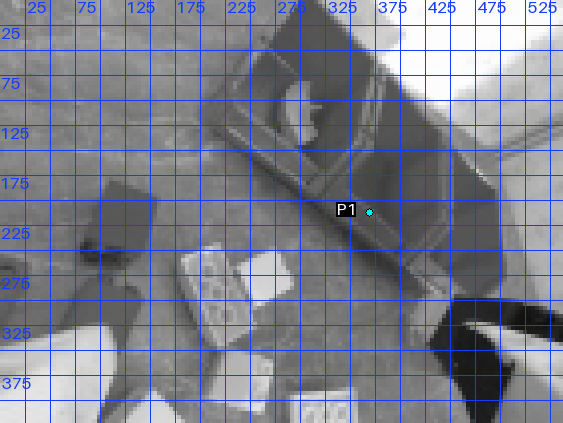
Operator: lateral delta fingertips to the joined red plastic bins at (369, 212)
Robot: 0.083 metres to the right
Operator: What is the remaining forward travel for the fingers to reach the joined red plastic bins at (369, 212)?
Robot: 0.227 metres
